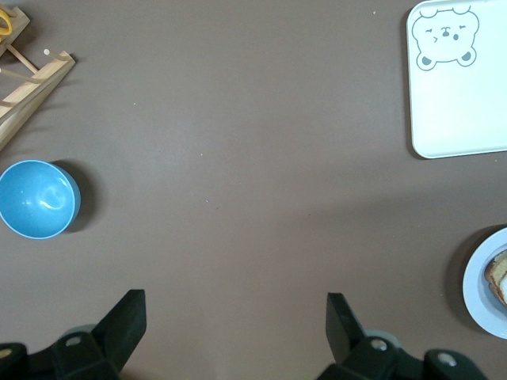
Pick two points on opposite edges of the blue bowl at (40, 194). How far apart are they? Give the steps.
Physical size ≈ 13.5 cm
Edges: (40, 161), (40, 238)
Apparent size = 238 - 161 = 77 px
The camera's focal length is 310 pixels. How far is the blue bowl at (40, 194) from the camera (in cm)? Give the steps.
Distance from the camera = focal length * physical size / apparent size = 310 * 13.5 / 77 = 54.4 cm
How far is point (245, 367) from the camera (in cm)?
60.2
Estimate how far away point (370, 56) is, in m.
0.536
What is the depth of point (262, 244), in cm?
57.4
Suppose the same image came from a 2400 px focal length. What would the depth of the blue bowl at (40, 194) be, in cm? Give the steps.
Distance from the camera = focal length * physical size / apparent size = 2400 * 13.5 / 77 = 420.8 cm
